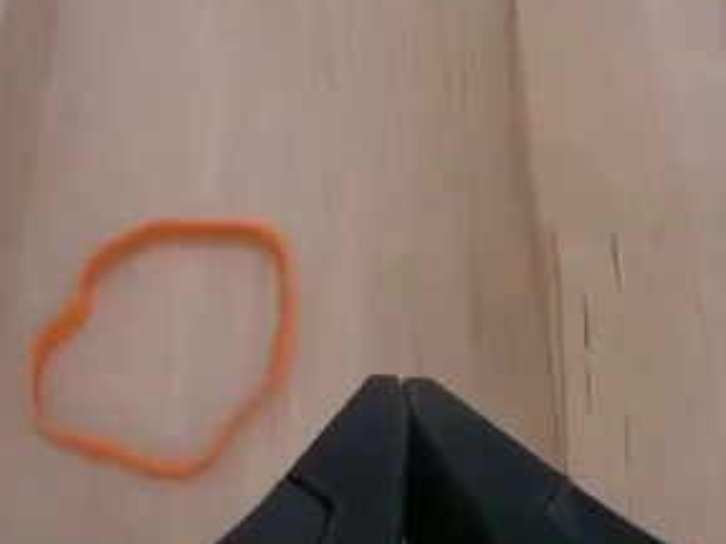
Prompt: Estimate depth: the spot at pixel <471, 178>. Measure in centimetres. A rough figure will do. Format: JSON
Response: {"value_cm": 21}

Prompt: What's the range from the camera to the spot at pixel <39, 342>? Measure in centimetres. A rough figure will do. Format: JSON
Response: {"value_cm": 17}

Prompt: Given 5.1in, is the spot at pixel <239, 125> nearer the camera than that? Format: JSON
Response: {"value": false}

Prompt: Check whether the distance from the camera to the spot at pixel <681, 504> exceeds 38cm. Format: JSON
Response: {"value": false}

